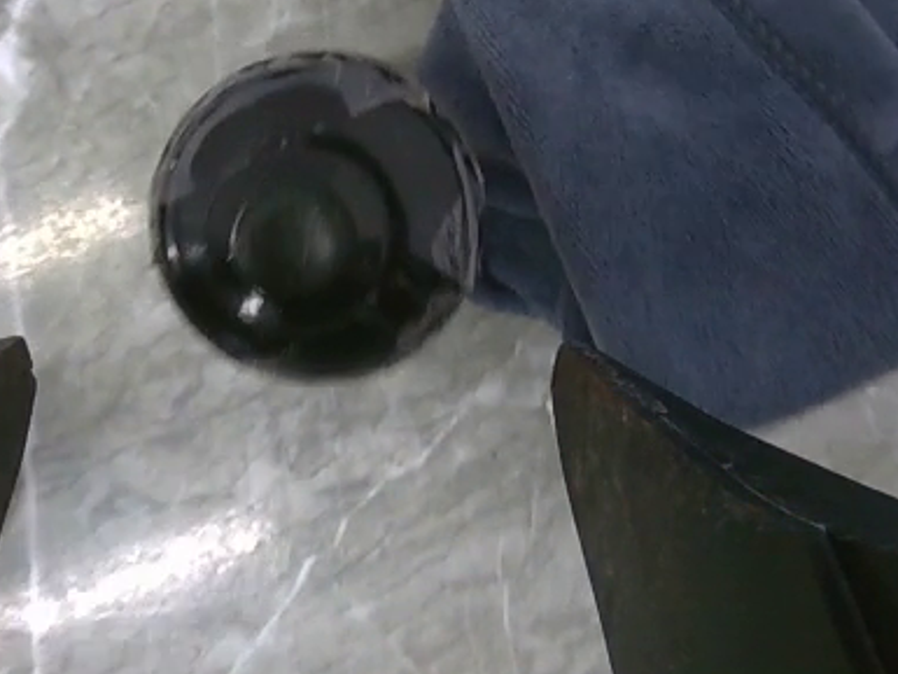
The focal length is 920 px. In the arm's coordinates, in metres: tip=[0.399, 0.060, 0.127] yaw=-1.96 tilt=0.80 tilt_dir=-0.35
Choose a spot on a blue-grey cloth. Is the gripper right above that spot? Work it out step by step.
Blue-grey cloth: pixel (724, 1)
Spot straight below the gripper: (285, 365)
Gap right in the picture ≈ 0.096 m
Gap up in the picture ≈ 0.072 m
Picture right, in the arm's axes = (cos(yaw), sin(yaw)) = (cos(-1.96), sin(-1.96)) = (-0.379, -0.925)
Picture up, in the arm's axes = (-sin(yaw), cos(yaw)) = (0.925, -0.379)
Move = gap right × picture right + gap up × picture up = 0.096 × (-0.379, -0.925) + 0.072 × (0.925, -0.379) = (0.030, -0.116) m
Goal = tip + move = (0.399, 0.060) + (0.030, -0.116) = (0.429, -0.056) m
Distance to move = √(0.030² + (-0.116)²) = 0.120 m
Lined up (within 0.02 m)? 0.120 ≥ 0.02, so no
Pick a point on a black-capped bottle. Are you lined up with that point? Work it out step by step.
Black-capped bottle: pixel (313, 211)
Spot straight below the gripper: (285, 365)
Gap right in the picture ≈ 0.005 m
Gap up in the picture ≈ 0.026 m
Picture right, in the arm's axes = (cos(yaw), sin(yaw)) = (cos(-1.96), sin(-1.96)) = (-0.379, -0.925)
Picture up, in the arm's axes = (-sin(yaw), cos(yaw)) = (0.925, -0.379)
Move = gap right × picture right + gap up × picture up = 0.005 × (-0.379, -0.925) + 0.026 × (0.925, -0.379) = (0.022, -0.014) m
Goal = tip + move = (0.399, 0.060) + (0.022, -0.014) = (0.421, 0.046) m
Distance to move = √(0.022² + (-0.014)²) = 0.026 m
Lined up (within 0.02 m)? 0.026 ≥ 0.02, so no
